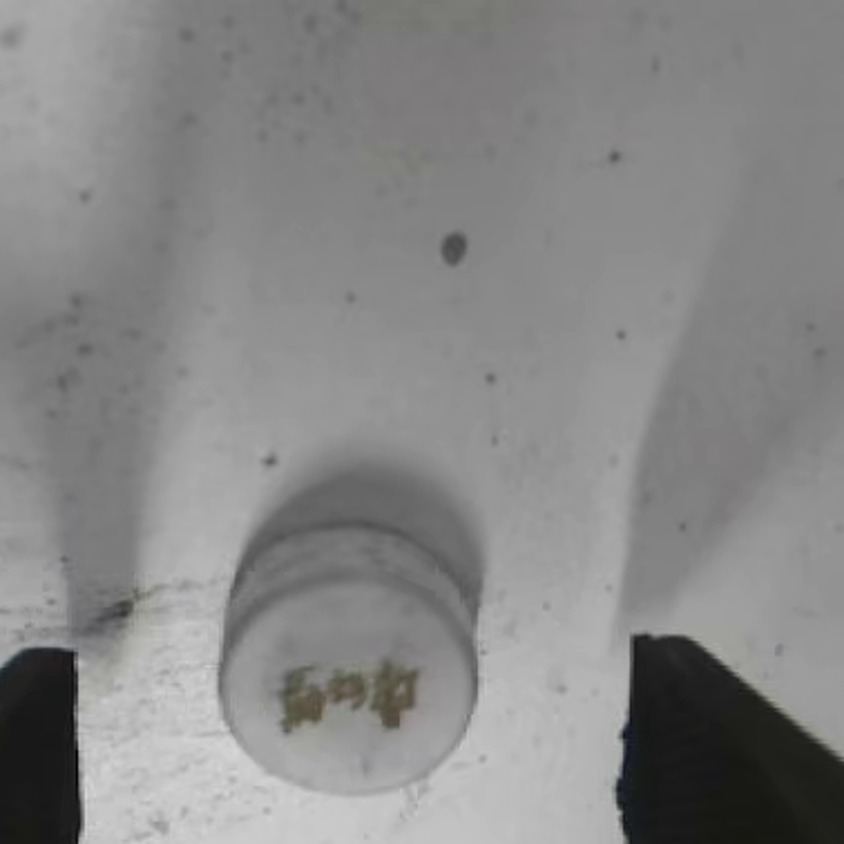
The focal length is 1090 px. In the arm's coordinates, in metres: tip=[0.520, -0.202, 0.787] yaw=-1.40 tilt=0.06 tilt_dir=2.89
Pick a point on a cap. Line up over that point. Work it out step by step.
Cap: at (347, 657)
Spot straight below the gripper: (359, 713)
Gap right in the image ≈ -0.002 m
Gap up in the image ≈ 0.007 m
Image right, in the arm's axes = (cos(yaw), sin(yaw)) = (cos(-1.40), sin(-1.40)) = (0.170, -0.985)
Image up, in the arm's axes = (-sin(yaw), cos(yaw)) = (0.985, 0.170)
Move = gap right × image right + gap up × image up = -0.002 × (0.170, -0.985) + 0.007 × (0.985, 0.170) = (0.007, 0.003) m
Target = tip + move = (0.520, -0.202) + (0.007, 0.003) = (0.527, -0.199) m
Distance to move = √(0.007² + 0.003²) = 0.008 m
Lined up to begin with (within 0.02 m)? 0.008 < 0.02, so yes
